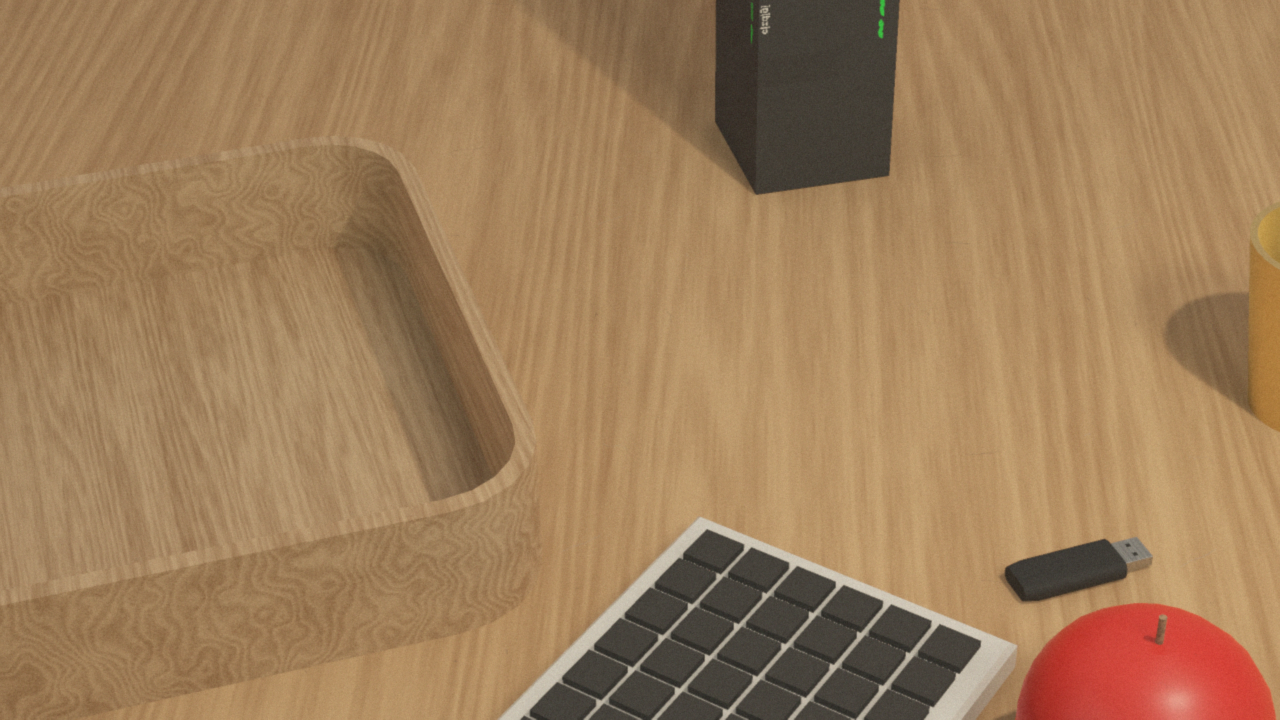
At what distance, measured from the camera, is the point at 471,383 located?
88.4 cm

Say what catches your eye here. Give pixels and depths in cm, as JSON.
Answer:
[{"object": "USB stick", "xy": [1076, 568], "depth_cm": 82.2}]

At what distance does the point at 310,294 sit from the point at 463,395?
0.365 feet

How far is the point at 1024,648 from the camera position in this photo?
2.623 ft

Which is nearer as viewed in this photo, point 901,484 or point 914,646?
point 914,646

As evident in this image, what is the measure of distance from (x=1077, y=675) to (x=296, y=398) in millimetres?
364

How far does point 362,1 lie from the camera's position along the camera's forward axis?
121.5 cm

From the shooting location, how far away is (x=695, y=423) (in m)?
0.91

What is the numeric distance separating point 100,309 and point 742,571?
330 millimetres

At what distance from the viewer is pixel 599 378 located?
93.4cm

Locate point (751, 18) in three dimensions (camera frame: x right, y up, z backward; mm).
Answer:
(49, 152, -1008)

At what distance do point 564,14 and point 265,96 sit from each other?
17.0cm

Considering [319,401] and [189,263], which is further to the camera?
[189,263]

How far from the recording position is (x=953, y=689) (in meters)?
0.76

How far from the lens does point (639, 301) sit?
0.98 metres

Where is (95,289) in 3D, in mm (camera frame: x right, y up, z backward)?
(-237, 31, -987)

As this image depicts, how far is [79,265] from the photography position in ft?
3.21

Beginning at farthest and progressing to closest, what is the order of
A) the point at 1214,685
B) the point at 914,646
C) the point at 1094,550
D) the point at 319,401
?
the point at 319,401 → the point at 1094,550 → the point at 914,646 → the point at 1214,685
